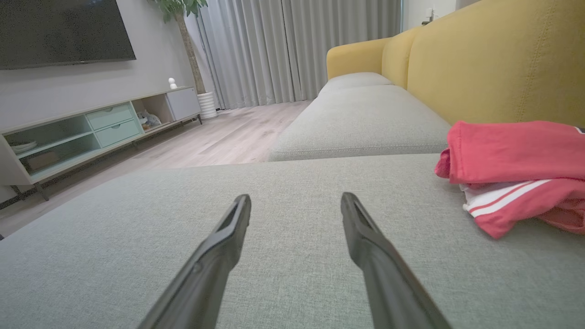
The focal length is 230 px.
Measure how much further back pixel (195, 102) is relative to pixel (206, 289). [metres] Number only.
Answer: 2.9
Work out how far pixel (266, 22) is from the camera's viewpoint. [metres] Number only.
Answer: 3.3
distance from camera to pixel (77, 89)? [metres] Number only.
Answer: 1.9
What is the depth value of pixel (485, 196)? [metres] Number only.
Answer: 0.2
Is pixel (380, 238) set back farther from the camera than pixel (146, 124)? (Y/N)
Answer: N.
Estimate the real-world distance between pixel (77, 89) and pixel (485, 196). [metres] Number only.
Answer: 2.9
